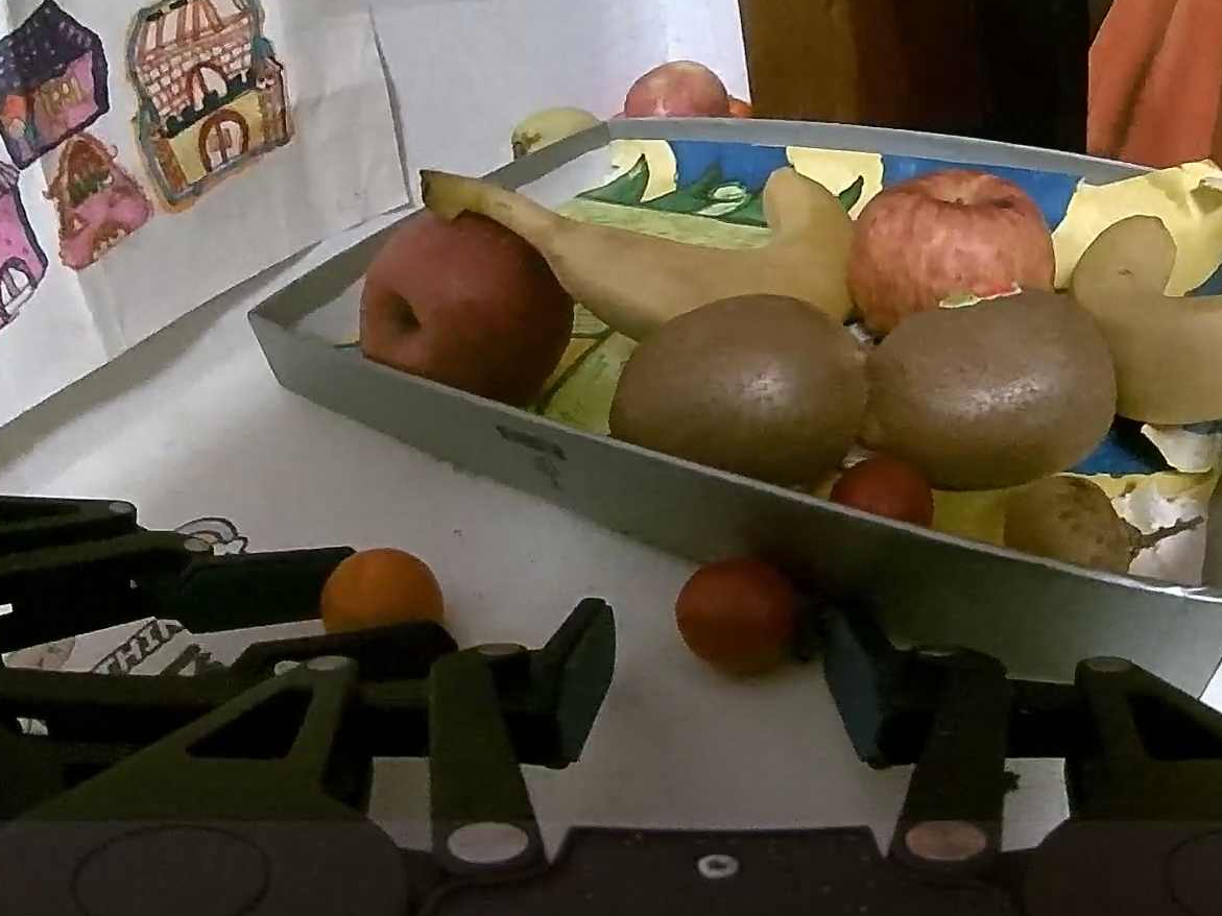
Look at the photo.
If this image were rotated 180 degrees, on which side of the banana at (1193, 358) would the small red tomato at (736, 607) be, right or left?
Right
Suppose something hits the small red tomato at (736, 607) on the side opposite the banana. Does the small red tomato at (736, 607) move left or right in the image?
Right
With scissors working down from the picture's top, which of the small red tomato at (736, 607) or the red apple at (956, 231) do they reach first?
The red apple
